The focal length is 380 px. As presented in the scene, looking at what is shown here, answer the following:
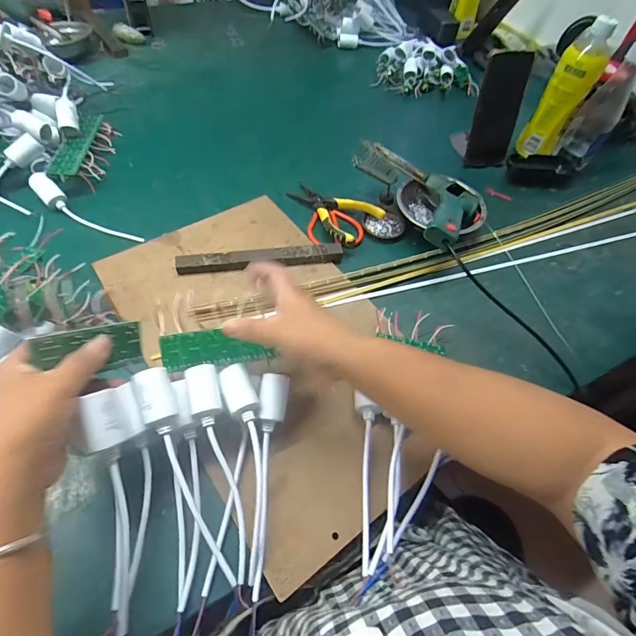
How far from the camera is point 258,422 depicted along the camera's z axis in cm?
35.7

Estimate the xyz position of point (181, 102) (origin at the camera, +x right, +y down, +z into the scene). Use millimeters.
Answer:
(-254, -403, 713)

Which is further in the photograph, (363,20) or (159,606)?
(363,20)

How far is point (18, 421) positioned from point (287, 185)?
47.0cm

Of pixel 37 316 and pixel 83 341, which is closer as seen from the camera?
pixel 83 341

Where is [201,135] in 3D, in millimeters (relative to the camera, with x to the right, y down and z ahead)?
(-202, -317, 663)

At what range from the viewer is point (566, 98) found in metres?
0.570

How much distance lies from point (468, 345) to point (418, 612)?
30.9cm

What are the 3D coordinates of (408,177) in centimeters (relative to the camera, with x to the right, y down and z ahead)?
(12.9, -20.2, 54.8)

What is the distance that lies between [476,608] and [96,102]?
85.9 centimetres

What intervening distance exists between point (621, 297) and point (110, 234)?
2.211 ft

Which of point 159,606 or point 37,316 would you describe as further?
point 37,316

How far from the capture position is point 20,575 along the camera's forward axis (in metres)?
0.222

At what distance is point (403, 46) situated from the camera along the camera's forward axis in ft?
2.560

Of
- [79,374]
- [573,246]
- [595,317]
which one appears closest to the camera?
[79,374]

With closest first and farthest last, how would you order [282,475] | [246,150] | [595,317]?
1. [282,475]
2. [595,317]
3. [246,150]

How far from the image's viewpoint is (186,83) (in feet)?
2.455

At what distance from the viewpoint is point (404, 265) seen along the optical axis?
1.721 ft

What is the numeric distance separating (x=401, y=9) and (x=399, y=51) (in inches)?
8.41

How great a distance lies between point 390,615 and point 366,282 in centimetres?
36.0

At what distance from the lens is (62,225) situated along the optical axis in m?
0.511

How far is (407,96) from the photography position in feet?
2.523

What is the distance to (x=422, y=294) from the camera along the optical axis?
19.72 inches
